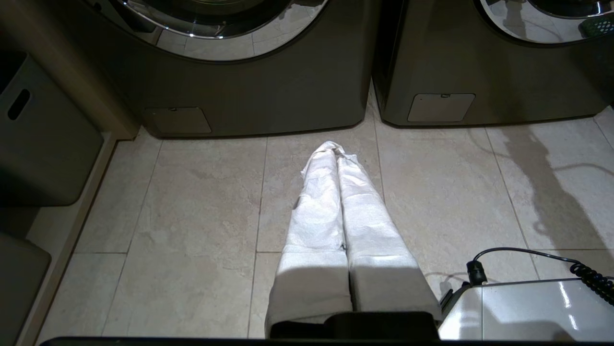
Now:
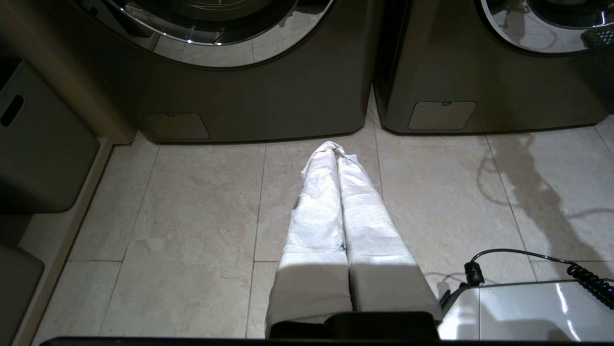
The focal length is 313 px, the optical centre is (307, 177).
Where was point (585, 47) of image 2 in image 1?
[582, 37]
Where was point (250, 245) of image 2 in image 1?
[252, 236]
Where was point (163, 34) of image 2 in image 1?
[165, 28]
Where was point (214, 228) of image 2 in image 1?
[216, 221]
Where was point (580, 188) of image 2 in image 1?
[579, 178]
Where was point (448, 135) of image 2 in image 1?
[447, 128]
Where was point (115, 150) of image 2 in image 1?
[119, 145]
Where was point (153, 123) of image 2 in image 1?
[156, 118]
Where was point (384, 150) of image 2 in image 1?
[384, 143]
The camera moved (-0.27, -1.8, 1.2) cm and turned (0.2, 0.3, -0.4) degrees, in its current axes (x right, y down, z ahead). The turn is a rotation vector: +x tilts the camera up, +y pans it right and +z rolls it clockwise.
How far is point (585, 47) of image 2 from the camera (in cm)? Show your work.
Same point in image 1: (582, 37)
Lens distortion: small
With the camera's turn undone = (582, 37) rotated by (-0.2, -0.3, 0.4) degrees = (580, 41)
Disparity in y = 41 - 47 = -6 px, too small to triangulate
Depth: about 66.5 cm
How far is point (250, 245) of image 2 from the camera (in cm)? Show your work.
Same point in image 1: (252, 236)
Lens distortion: small
With the camera's turn undone = (252, 236) rotated by (-0.2, -0.3, 0.4) degrees = (250, 237)
Disparity in y = 237 - 245 = -8 px, too small to triangulate
Depth: about 81.3 cm
